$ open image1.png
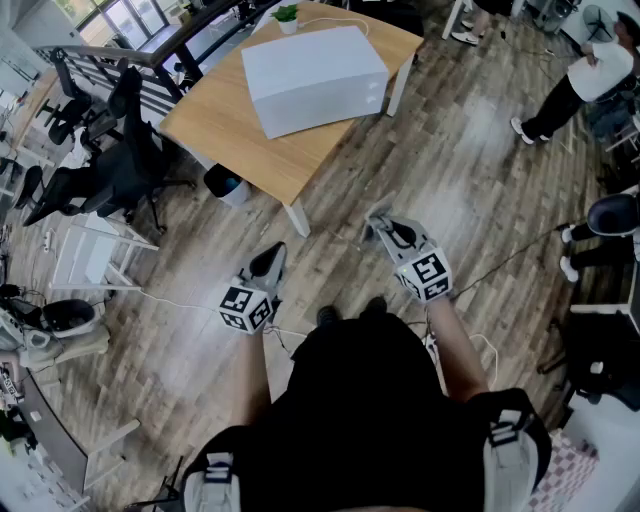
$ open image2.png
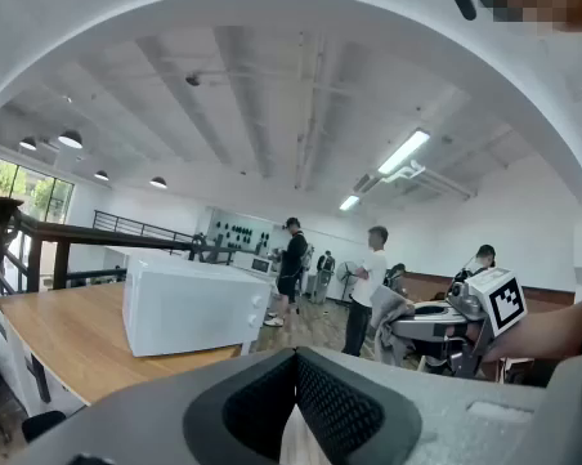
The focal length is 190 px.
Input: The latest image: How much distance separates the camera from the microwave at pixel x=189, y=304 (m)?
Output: 0.51 metres.
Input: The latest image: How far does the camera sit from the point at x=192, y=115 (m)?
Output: 3.87 metres.
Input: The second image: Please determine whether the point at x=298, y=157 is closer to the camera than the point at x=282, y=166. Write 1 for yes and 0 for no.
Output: 1
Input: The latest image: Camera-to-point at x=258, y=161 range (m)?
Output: 5.32 metres.
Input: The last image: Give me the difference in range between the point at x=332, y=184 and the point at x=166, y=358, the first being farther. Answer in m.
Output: 5.14 metres.
